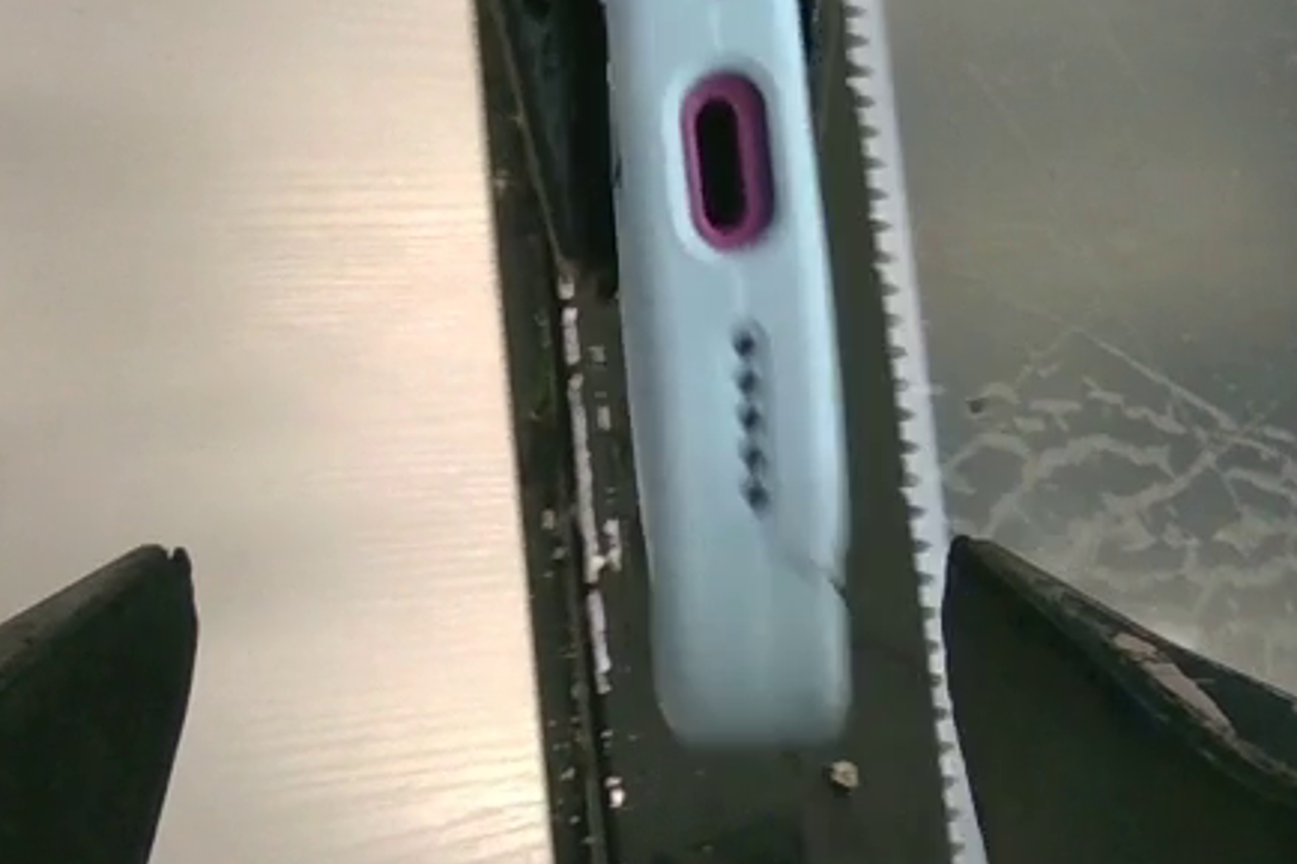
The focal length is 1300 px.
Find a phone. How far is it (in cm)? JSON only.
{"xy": [730, 351], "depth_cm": 7.6}
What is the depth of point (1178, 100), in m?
0.491
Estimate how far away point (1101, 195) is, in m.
0.472
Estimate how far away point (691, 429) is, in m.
0.076
